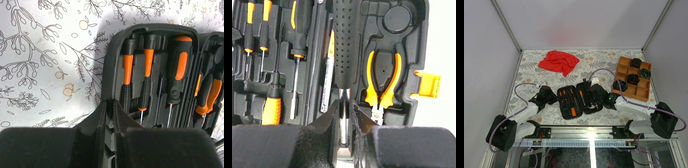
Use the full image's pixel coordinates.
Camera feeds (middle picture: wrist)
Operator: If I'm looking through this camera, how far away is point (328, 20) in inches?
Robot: 7.7 inches
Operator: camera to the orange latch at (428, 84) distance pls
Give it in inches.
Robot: 8.0 inches
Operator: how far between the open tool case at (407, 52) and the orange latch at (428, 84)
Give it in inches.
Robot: 2.4 inches
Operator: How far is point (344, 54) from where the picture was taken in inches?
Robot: 4.0 inches
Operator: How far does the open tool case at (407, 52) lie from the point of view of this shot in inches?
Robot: 7.2 inches
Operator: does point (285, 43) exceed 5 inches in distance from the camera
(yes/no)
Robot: yes
